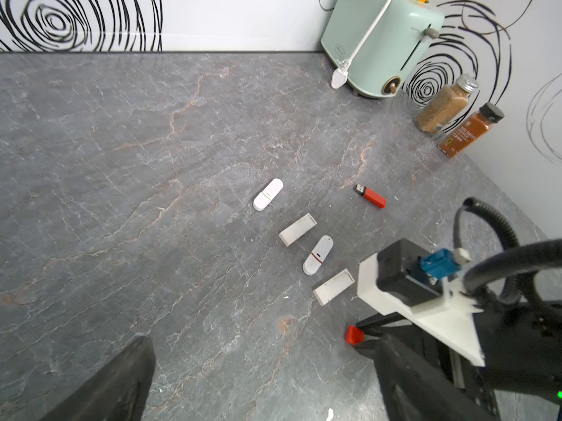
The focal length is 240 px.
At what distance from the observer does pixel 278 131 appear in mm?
396

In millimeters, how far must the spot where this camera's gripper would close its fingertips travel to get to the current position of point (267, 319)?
157

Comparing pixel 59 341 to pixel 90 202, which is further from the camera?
pixel 90 202

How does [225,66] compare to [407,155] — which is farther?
[407,155]

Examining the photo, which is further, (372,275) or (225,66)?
(225,66)

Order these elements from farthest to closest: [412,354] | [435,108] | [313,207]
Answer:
[435,108], [313,207], [412,354]

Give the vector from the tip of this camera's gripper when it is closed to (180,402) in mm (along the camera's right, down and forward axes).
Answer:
(-74, 94, 88)

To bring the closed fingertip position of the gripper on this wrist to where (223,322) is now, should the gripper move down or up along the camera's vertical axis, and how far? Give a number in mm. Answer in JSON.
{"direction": "down", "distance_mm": 50}

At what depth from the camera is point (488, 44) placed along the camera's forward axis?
0.58 m

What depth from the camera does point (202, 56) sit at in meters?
0.42

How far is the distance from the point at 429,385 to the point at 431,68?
0.81m

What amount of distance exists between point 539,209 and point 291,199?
64.0cm

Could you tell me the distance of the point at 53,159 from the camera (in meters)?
0.23

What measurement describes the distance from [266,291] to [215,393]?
0.313 ft

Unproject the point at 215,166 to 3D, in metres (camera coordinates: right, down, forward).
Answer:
(-0.090, -0.056, 0.311)

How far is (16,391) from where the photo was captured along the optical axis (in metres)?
0.15

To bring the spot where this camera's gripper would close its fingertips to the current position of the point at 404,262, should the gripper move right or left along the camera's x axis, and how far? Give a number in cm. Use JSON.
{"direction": "right", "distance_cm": 8.7}

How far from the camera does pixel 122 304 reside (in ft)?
0.65

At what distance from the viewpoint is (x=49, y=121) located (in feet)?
0.82

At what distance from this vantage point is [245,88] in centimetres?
42.1

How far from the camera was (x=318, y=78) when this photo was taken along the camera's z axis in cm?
53.7

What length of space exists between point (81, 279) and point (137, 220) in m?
0.07

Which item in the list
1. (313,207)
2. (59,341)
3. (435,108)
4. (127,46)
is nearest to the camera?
(59,341)

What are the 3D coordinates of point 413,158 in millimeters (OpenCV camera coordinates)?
(274, -102, 516)

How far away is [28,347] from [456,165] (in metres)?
0.74

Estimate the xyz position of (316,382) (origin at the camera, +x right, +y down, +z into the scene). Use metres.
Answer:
(0.034, 0.157, 0.231)

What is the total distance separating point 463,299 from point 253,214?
8.30 inches
